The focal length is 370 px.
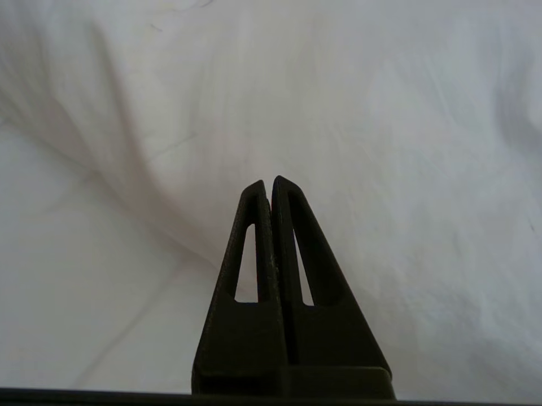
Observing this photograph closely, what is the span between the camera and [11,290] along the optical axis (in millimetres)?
234

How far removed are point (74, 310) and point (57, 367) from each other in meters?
0.036

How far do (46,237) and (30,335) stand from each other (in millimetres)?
69

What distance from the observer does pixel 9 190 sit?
0.883 feet

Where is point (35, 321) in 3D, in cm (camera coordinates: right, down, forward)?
(-15.5, 7.8, 22.7)

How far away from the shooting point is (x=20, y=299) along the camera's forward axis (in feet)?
0.761

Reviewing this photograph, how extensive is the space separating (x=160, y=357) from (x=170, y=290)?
0.044 metres

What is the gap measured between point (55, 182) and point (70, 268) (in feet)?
0.243

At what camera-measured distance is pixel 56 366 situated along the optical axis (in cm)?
21.7

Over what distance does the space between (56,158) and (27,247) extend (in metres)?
0.078

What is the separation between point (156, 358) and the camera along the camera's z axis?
228 millimetres

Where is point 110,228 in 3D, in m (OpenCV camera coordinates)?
(-0.119, 0.019, 0.263)

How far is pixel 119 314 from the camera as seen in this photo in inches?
9.31

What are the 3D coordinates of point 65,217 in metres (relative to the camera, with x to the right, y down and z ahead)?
(-0.154, 0.011, 0.262)

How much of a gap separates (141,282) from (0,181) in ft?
0.483

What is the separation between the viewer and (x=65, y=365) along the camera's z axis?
217mm

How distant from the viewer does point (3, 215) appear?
25.9 cm

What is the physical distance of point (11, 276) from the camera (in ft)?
0.783
